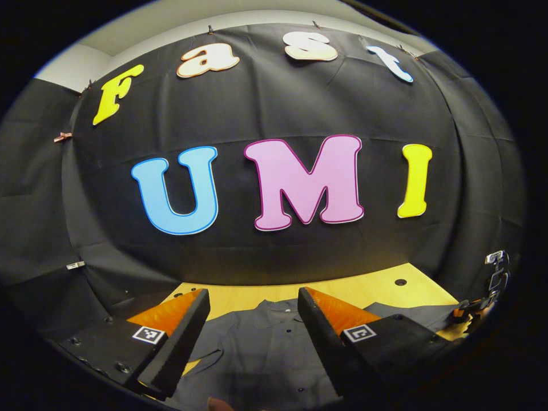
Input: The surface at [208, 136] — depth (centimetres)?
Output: Approximately 50.4 centimetres.
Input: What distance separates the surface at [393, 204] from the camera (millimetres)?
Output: About 554 millimetres.
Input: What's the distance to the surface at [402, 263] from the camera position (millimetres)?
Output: The surface at [402, 263] sits about 648 millimetres away.
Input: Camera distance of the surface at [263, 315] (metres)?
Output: 0.508 metres, roughly.
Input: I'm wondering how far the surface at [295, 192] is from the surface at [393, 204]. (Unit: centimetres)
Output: That's roughly 36.5 centimetres.
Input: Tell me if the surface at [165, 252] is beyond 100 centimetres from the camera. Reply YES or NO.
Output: NO
